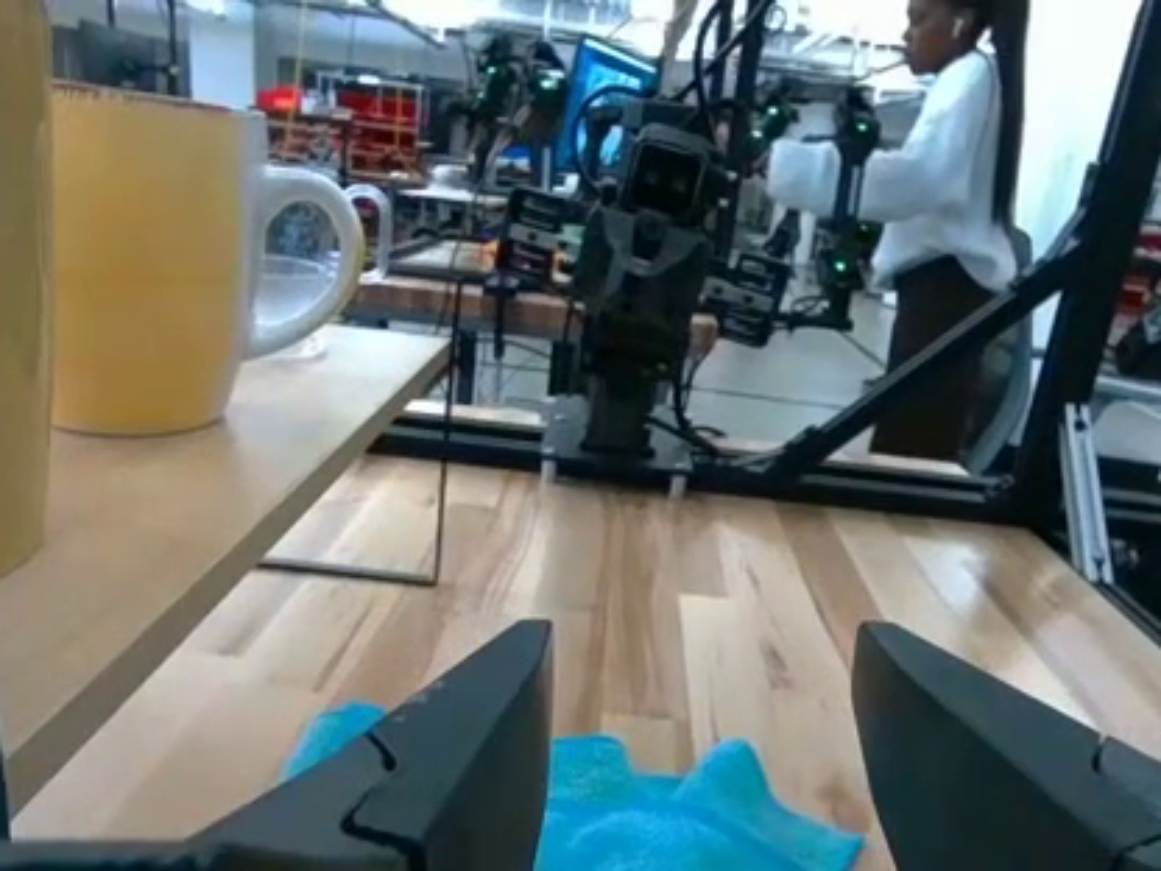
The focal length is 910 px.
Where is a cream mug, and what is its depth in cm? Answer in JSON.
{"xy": [168, 185], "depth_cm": 26.1}
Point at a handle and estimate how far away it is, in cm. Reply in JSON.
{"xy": [291, 182], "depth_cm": 30.0}
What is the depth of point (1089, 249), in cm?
70.7
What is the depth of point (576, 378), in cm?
76.7
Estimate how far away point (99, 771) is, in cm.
36.0
